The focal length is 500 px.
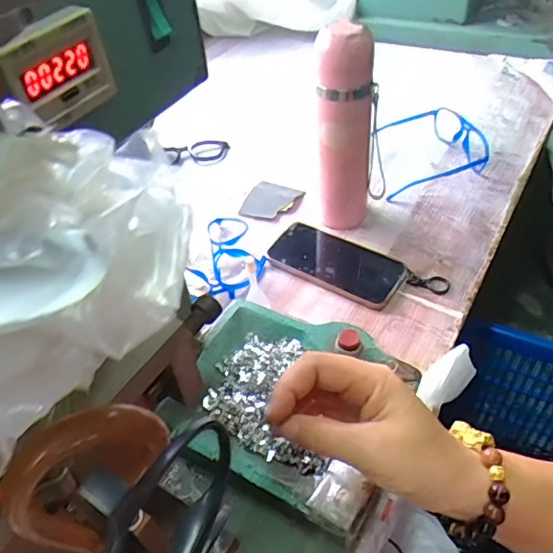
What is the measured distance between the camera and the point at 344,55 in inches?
19.30

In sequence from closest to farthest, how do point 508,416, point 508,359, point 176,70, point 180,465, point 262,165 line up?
point 176,70 < point 180,465 < point 262,165 < point 508,359 < point 508,416

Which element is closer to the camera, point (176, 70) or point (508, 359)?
point (176, 70)

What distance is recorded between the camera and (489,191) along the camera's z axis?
692 mm

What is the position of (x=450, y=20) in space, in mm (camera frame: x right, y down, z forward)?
(330, -483, 947)

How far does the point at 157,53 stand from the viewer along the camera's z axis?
243 millimetres

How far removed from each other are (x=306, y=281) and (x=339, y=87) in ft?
0.716

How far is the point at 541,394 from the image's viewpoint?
100.9cm

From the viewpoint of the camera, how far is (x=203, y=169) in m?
0.795

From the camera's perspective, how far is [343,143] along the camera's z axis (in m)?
0.577

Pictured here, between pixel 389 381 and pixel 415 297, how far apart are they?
0.281 metres

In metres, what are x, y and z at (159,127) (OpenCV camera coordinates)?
(-0.275, -0.350, 1.176)

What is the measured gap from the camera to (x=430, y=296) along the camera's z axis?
1.855 ft

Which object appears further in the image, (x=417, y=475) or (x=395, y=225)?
(x=395, y=225)

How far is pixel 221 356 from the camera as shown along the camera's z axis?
454 millimetres

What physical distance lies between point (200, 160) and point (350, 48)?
371 millimetres

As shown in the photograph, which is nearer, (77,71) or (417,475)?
(77,71)

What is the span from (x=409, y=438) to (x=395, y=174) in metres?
0.587

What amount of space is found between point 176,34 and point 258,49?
0.971 m

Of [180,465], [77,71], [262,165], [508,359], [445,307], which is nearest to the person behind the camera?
[77,71]

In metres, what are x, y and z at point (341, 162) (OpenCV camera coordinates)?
(0.078, -0.137, 0.600)

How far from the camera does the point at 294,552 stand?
36.1 cm

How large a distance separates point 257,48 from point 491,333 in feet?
2.602
